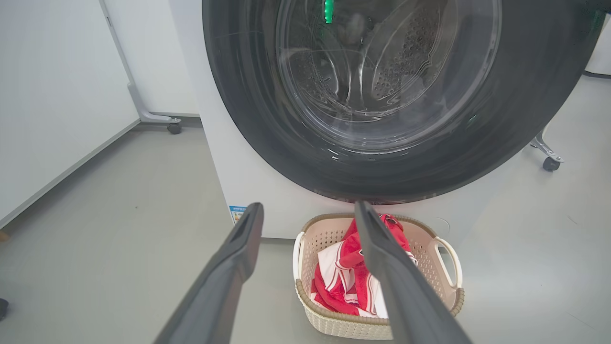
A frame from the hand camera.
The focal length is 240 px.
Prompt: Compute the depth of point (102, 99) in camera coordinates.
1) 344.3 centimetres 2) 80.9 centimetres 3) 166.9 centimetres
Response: 2

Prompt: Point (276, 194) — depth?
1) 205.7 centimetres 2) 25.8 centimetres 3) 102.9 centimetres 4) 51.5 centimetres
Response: 4

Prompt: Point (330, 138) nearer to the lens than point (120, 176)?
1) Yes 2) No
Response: 1

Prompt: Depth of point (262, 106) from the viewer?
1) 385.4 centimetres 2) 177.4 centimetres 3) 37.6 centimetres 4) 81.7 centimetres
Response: 3

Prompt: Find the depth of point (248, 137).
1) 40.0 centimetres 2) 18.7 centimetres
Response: 1

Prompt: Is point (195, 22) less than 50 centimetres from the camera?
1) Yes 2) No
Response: 1

